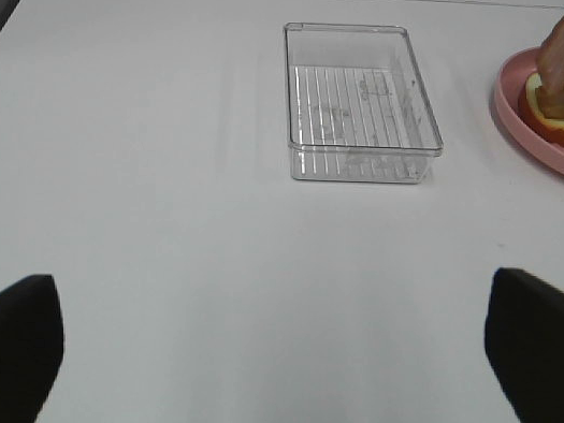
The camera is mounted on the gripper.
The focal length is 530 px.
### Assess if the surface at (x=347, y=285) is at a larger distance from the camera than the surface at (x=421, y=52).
No.

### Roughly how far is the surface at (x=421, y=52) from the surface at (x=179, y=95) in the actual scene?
11.4 inches.

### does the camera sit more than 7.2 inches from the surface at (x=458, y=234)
Yes.

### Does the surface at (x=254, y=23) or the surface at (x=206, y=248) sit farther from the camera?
The surface at (x=254, y=23).

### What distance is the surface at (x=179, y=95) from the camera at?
21.1 inches.

